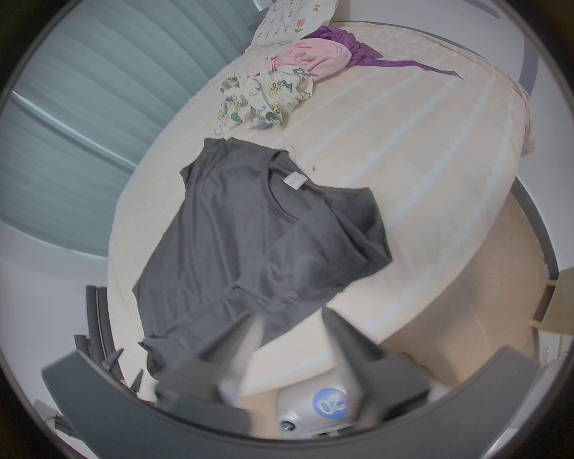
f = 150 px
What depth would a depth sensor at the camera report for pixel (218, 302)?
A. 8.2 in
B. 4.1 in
A
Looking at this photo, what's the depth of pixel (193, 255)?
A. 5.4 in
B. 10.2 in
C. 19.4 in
B
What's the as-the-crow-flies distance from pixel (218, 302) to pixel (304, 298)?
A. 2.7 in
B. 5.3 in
B
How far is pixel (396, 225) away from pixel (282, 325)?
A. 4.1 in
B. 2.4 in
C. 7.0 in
C
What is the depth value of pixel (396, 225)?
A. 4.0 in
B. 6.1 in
B
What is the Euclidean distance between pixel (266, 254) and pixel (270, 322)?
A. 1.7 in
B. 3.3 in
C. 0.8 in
B
